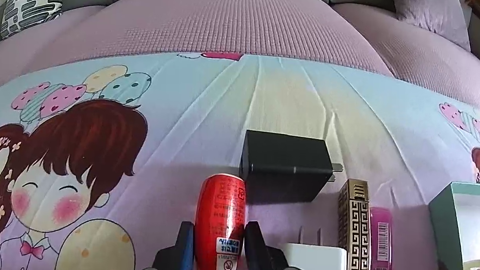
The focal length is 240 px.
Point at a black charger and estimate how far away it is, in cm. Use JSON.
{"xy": [285, 168], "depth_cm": 12.7}
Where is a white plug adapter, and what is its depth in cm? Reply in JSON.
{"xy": [316, 261], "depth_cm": 11.1}
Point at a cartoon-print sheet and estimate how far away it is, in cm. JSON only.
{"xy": [179, 117], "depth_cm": 20.3}
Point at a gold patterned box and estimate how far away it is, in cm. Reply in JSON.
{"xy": [356, 235], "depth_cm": 12.2}
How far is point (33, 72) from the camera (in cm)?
31.9
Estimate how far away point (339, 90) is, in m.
0.23
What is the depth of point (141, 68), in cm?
26.5
